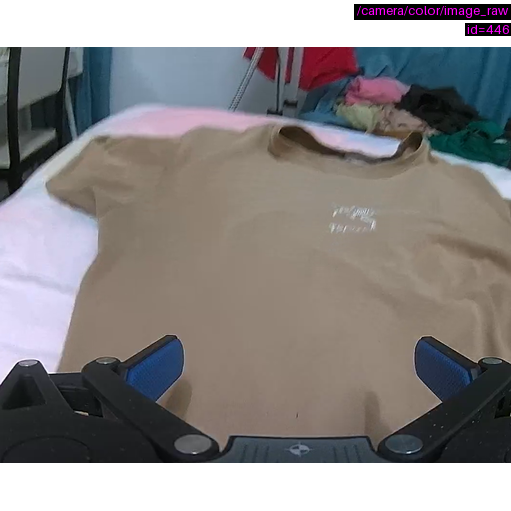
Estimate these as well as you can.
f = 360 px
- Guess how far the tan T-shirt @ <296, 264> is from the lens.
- 29.3 cm.
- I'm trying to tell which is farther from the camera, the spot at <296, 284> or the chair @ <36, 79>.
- the chair @ <36, 79>
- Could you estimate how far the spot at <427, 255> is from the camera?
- About 31.4 cm.
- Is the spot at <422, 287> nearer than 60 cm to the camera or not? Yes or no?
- Yes.
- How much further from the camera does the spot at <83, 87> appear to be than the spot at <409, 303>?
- It's 125.8 cm farther away.
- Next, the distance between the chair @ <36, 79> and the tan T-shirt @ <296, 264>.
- Around 126.7 cm, point to point.
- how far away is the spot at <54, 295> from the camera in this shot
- Around 24.9 cm.
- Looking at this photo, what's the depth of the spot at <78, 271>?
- Roughly 27.3 cm from the viewpoint.
